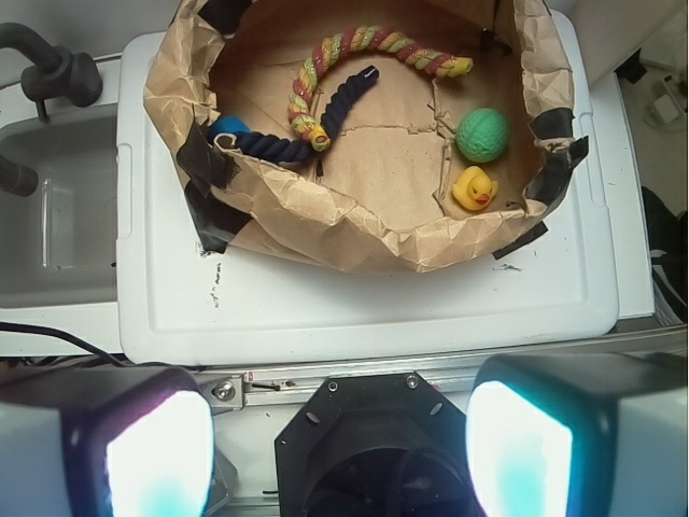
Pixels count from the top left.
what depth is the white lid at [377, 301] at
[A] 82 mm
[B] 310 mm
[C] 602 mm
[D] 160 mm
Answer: B
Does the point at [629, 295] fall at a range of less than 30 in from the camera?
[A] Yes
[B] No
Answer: A
